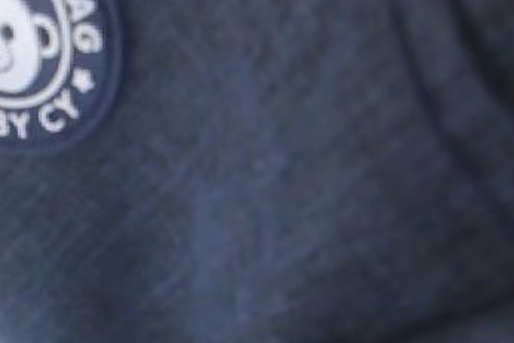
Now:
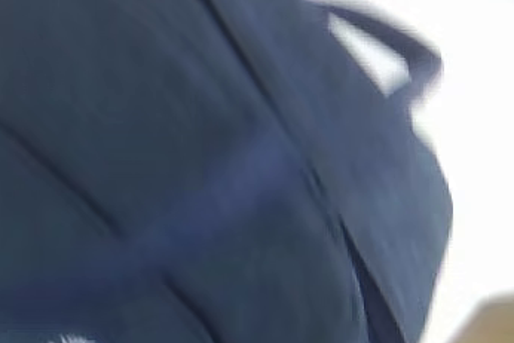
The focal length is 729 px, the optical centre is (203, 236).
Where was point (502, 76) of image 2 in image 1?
out of view
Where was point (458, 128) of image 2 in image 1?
out of view
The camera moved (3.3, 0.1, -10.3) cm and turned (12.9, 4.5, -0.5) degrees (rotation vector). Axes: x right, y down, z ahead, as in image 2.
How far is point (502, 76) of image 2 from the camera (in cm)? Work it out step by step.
Match in image 1: out of view, so can't triangulate
Estimated depth: about 41.5 cm
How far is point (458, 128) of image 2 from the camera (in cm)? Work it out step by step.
Match in image 1: out of view, so can't triangulate
Estimated depth: about 38.5 cm
